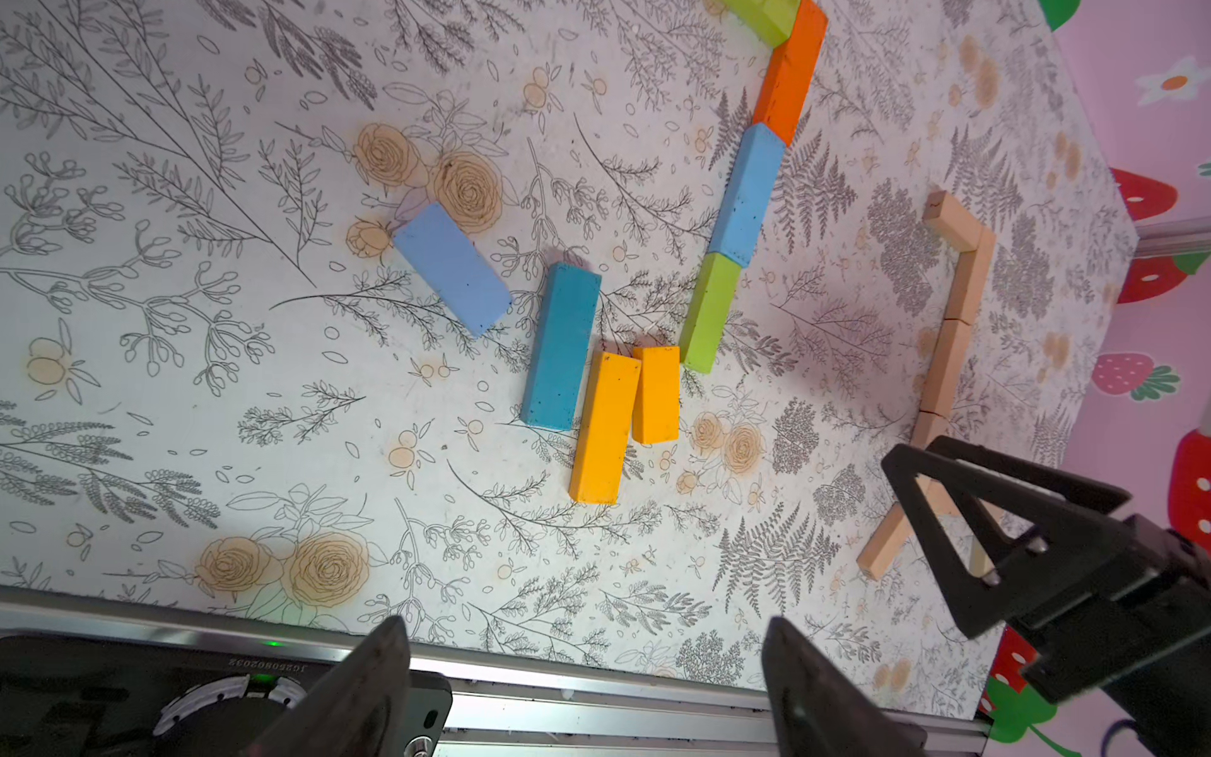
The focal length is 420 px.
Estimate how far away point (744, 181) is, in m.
0.29
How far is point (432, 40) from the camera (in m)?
0.21
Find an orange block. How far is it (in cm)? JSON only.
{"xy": [792, 61], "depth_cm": 28.9}
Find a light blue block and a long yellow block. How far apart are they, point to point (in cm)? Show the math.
Light blue block: pixel (759, 159), depth ≈ 28.7 cm
Long yellow block: pixel (615, 371), depth ≈ 26.2 cm
Difference in the image plane ≈ 16.9 cm
Depth difference = 28.7 - 26.2 = 2.5 cm
Total distance = √(difference in the image plane² + depth difference²) = √(16.9² + 2.5²) = 17.1 cm
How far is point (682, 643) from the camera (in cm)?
33.2
